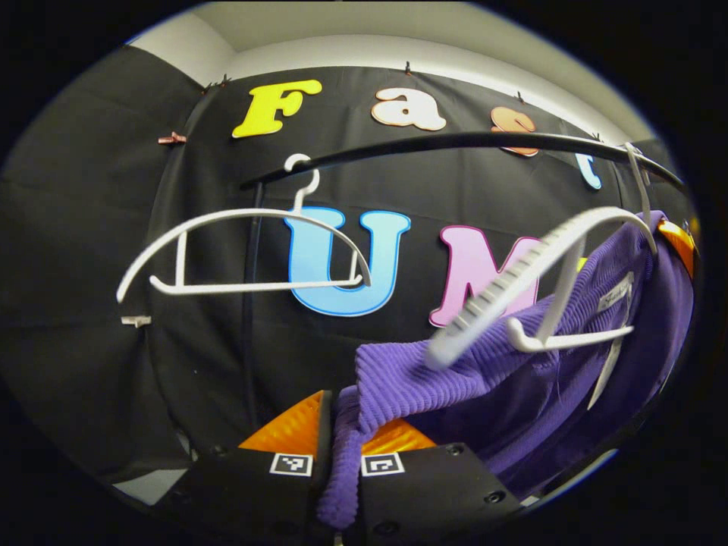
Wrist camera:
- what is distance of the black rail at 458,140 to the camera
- Roughly 17.1 cm.
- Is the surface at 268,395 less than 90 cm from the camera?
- Yes
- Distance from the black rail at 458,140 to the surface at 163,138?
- Estimated: 98.7 cm.
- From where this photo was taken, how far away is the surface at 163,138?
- 52.2 cm from the camera.
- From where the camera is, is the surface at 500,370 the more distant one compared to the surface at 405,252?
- No
